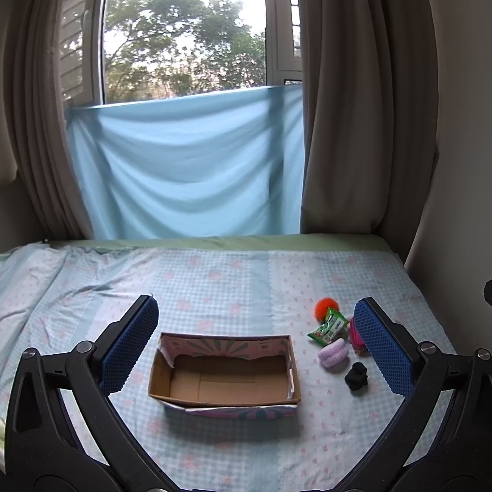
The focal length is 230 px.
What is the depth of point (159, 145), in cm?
99.7
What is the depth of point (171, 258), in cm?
88.3
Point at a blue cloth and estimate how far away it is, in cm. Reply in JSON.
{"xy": [189, 166], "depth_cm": 105.9}
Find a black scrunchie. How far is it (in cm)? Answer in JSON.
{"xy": [356, 374], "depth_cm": 44.8}
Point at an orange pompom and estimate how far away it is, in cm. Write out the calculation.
Location: (325, 305)
Edge pixels: (313, 316), (335, 300)
Apparent size = sqrt((335 - 313)^2 + (316 - 300)^2) = 27 px
True size ≈ 7.6 cm
Depth = focal length * true size / apparent size = 230 * 7.6 / 27 = 64.7 cm
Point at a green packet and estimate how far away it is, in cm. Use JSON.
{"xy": [328, 327], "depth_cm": 56.6}
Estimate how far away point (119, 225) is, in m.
1.23
